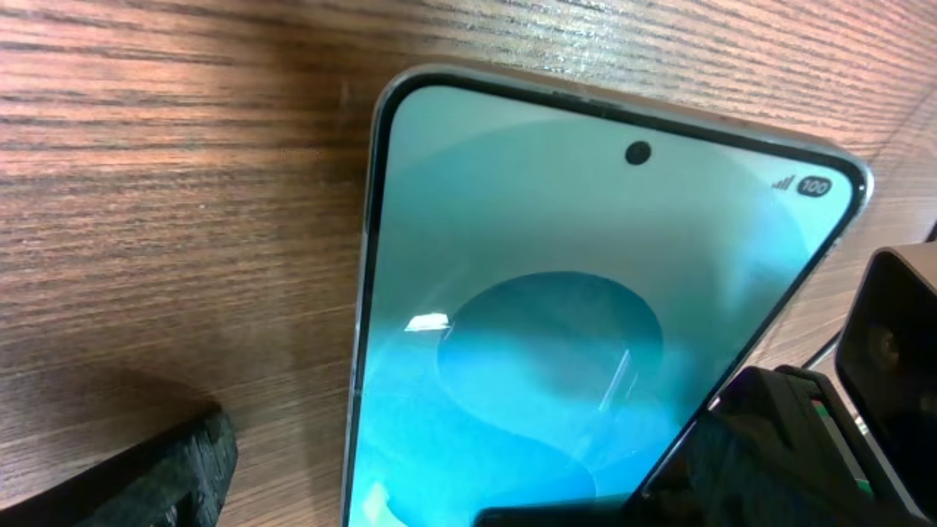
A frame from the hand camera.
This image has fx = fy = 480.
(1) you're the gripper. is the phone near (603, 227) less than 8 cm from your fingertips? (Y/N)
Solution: Y
